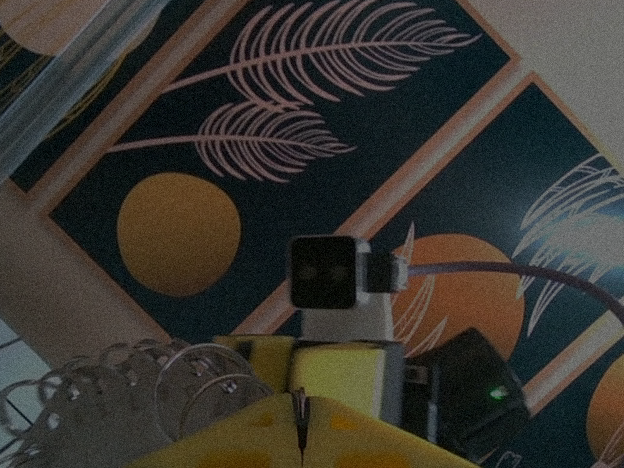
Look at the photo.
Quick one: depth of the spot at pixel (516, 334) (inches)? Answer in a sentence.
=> The camera sees the spot at pixel (516, 334) at a depth of 26.8 inches.
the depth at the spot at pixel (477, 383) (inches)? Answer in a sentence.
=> The spot at pixel (477, 383) has a depth from the camera of 11.3 inches.
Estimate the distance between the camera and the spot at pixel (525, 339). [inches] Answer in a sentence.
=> The estimated depth of the spot at pixel (525, 339) from the camera is 26.8 inches.
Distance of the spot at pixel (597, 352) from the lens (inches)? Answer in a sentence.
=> The picture puts the spot at pixel (597, 352) at a depth of 26.9 inches.
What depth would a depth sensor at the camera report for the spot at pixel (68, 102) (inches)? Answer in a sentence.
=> The camera depth at the spot at pixel (68, 102) is 25.6 inches.
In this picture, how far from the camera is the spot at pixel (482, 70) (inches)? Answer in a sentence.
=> The spot at pixel (482, 70) lies at roughly 25.8 inches from the camera.
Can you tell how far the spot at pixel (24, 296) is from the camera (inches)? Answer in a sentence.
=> The distance from the camera to the spot at pixel (24, 296) is 26.6 inches.
